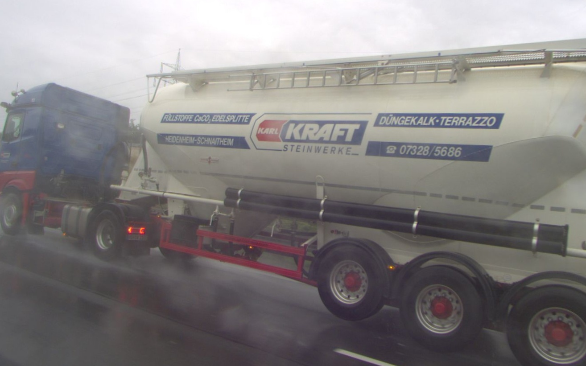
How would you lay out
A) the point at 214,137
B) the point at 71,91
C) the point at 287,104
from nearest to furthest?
1. the point at 287,104
2. the point at 214,137
3. the point at 71,91

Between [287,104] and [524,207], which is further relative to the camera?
[287,104]

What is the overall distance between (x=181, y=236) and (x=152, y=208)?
123 centimetres

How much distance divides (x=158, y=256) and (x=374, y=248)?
4.19 m

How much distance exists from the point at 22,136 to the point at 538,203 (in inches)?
454

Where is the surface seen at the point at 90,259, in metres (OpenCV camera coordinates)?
(-3.92, 1.43, 8.51)

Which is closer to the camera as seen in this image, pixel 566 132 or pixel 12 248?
pixel 566 132

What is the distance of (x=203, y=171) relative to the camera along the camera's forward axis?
810 centimetres

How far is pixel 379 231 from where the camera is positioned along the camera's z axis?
21.1ft

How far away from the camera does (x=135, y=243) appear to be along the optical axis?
8.75 meters

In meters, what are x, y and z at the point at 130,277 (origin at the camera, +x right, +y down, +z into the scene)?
(-2.94, 1.65, 7.94)

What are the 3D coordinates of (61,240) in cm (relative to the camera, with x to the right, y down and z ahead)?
(-527, 127, 1005)

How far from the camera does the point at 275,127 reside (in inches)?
279

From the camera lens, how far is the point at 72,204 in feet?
34.3

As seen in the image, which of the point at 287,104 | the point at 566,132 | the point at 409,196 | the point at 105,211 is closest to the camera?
the point at 566,132

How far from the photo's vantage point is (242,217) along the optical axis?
7.76 metres

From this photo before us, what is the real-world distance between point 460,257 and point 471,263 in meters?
0.16

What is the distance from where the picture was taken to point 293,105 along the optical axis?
7.03 metres

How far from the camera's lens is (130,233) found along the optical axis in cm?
870

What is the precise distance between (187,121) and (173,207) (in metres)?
2.48

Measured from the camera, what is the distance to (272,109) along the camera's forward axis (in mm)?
7207

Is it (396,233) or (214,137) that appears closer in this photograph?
(396,233)

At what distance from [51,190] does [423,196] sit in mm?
8538
